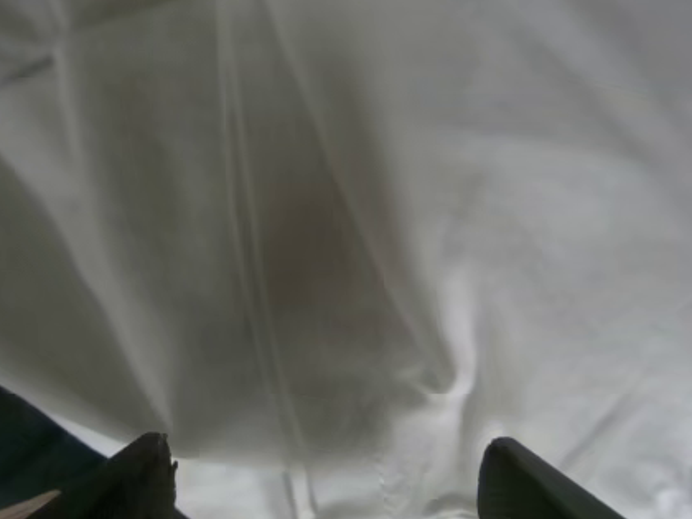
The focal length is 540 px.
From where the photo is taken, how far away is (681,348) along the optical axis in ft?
0.356

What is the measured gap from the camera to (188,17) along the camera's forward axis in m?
0.085

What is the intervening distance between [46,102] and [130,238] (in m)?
0.026

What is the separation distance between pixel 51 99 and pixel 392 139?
0.058 meters

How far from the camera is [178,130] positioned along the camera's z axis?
91 millimetres

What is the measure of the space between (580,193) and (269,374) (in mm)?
67

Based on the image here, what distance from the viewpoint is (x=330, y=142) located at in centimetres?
9.2

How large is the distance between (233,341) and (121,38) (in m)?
0.056

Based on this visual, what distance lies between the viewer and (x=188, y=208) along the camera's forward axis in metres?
0.095

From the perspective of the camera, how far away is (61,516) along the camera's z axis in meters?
0.062

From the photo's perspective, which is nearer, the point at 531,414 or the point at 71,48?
the point at 71,48

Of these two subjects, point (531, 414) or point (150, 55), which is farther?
point (531, 414)

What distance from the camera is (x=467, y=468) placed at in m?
0.112

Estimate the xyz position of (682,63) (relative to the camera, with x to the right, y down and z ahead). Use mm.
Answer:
(56, -33, 91)

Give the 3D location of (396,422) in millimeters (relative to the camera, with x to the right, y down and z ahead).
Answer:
(10, 32, 106)

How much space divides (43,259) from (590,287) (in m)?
0.103

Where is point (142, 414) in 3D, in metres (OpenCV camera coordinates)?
(-0.040, 0.030, 0.102)

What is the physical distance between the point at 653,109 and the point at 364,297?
60 millimetres

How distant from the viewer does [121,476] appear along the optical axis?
73 millimetres

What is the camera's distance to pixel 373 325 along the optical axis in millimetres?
102
